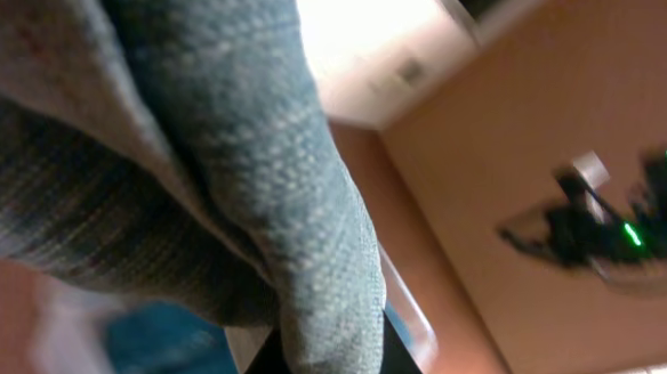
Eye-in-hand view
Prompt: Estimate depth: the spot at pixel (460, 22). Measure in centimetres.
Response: ~83.3 cm

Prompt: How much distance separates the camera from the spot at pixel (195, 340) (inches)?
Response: ~13.5 in

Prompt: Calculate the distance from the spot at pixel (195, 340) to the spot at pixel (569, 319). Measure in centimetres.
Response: ~90.5 cm

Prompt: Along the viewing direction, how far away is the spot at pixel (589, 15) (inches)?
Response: ~32.9 in

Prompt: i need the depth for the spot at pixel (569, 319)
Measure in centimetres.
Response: ~88.4 cm

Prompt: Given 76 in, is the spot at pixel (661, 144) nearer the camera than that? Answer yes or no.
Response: yes

